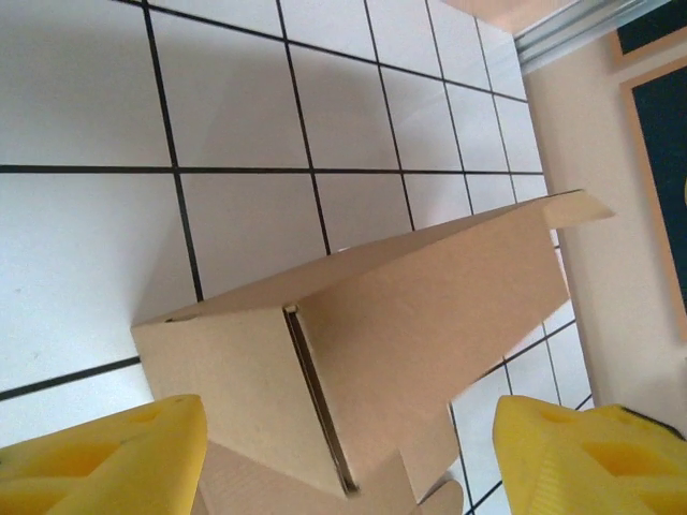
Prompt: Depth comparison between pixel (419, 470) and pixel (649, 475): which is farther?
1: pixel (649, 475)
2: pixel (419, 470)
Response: 2

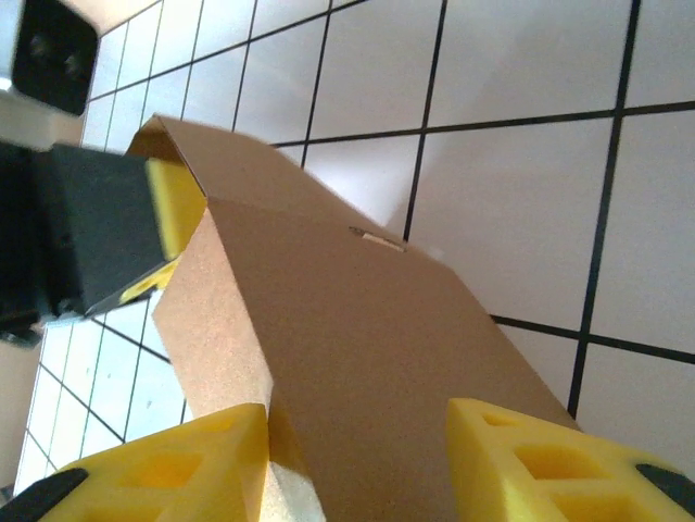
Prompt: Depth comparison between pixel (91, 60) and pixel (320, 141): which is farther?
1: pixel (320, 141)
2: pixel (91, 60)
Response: 1

